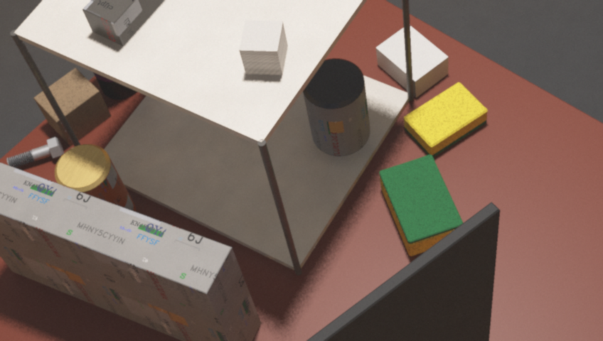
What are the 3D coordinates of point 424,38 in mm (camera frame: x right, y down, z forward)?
(160, -171, 1304)

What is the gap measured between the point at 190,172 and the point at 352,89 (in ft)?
0.795

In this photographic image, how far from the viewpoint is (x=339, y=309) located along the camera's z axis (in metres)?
1.154

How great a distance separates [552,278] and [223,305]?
383mm

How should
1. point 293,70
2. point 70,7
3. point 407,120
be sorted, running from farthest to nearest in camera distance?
point 407,120 > point 70,7 > point 293,70

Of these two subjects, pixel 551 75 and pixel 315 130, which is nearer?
pixel 315 130

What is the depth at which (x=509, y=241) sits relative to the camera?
1.173 m

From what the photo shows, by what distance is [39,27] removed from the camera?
1.068 meters

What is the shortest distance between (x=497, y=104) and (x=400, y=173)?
0.177 metres

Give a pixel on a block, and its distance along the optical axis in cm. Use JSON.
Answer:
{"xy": [264, 47], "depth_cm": 96.6}

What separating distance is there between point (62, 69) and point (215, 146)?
1256 millimetres

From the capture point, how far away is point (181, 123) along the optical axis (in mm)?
1313

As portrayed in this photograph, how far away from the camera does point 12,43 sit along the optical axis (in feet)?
8.193

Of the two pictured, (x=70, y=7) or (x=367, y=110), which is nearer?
(x=70, y=7)

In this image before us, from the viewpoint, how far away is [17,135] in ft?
7.683

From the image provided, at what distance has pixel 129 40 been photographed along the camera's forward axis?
104.2cm

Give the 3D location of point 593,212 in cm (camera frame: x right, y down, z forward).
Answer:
(34.2, 4.9, 118.0)

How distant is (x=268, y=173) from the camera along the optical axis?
3.259 ft
